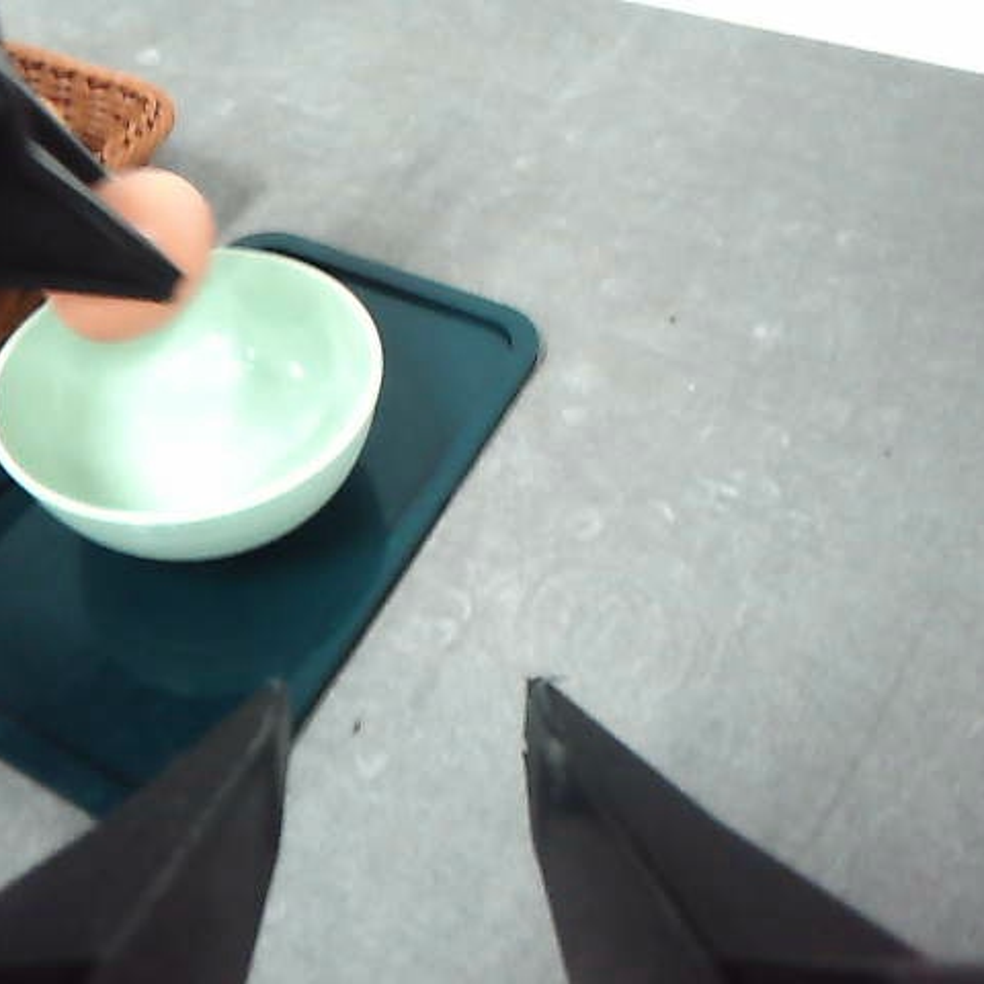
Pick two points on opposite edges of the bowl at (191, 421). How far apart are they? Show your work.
Actual span ~ 12.7 cm
Edge pixels: (9, 473), (381, 350)
Span in the image = sqrt((381 - 9)**2 + (473 - 350)**2) = 392 px
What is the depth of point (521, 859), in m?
0.276
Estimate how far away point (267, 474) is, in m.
0.354
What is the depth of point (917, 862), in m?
0.274
